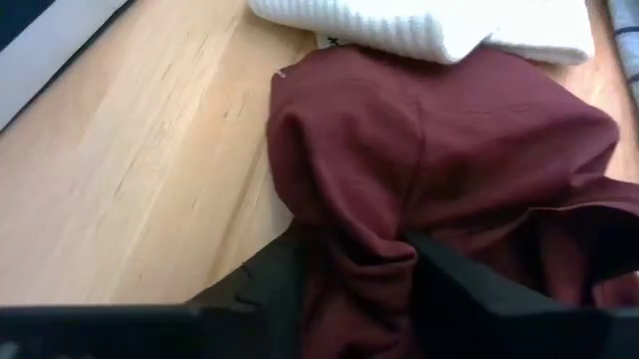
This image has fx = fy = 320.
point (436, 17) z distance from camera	110mm
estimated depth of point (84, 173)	119mm
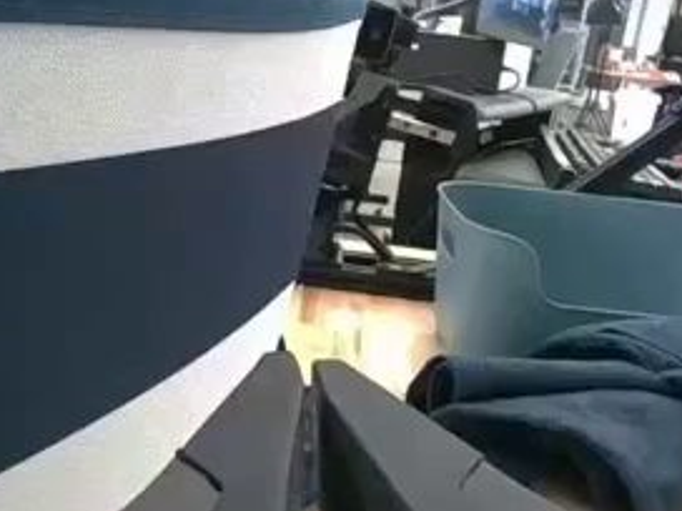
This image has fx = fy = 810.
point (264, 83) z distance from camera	157mm
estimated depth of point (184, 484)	69mm
